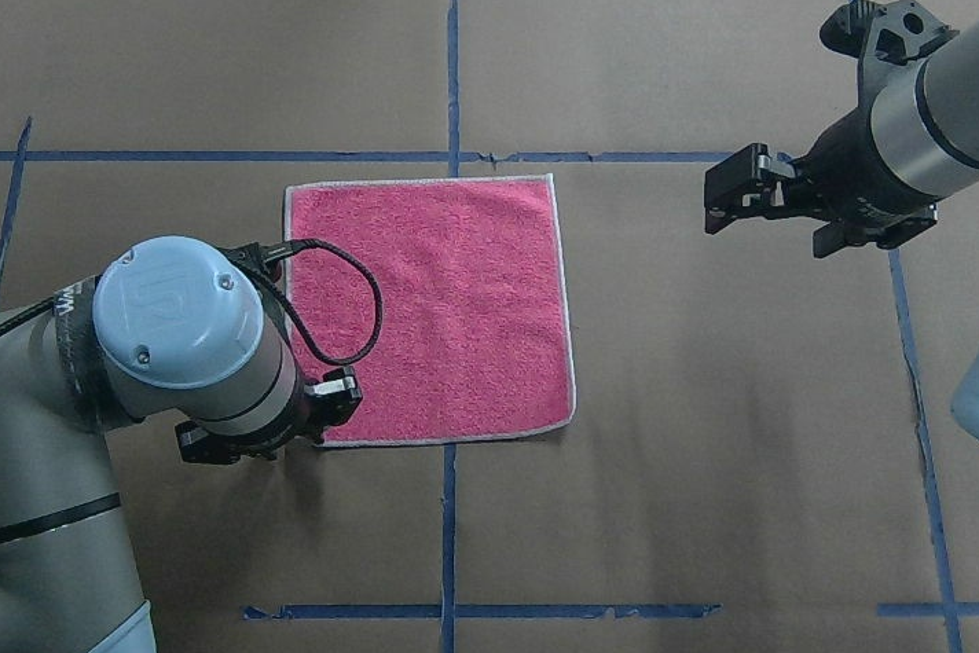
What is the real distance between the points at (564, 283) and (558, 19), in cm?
27.7
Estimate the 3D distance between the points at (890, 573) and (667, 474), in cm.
18.9
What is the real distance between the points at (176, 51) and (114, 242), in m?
0.205
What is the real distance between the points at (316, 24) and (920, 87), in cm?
59.8
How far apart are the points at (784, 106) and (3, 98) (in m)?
0.746
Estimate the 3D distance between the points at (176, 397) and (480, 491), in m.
0.341
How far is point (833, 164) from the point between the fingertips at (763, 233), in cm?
14.4
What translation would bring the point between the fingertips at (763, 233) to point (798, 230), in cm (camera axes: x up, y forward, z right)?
0.8, 14.6, 7.5
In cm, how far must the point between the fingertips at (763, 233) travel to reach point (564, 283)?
19.1
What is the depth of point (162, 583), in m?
0.761
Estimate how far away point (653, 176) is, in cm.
89.1
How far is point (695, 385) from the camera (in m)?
0.821
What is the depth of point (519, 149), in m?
0.899
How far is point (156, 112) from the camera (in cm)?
91.0
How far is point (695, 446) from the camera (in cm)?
80.3
